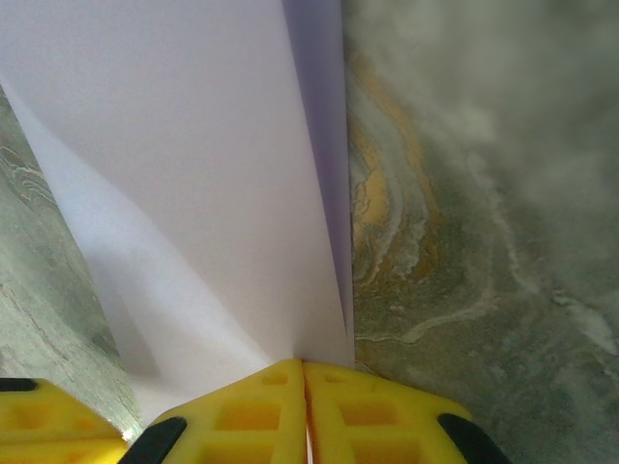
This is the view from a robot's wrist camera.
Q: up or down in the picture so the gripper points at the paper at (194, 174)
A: up
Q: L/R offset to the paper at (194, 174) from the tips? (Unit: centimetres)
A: 2.6 left
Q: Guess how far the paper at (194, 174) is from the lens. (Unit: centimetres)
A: 8.2
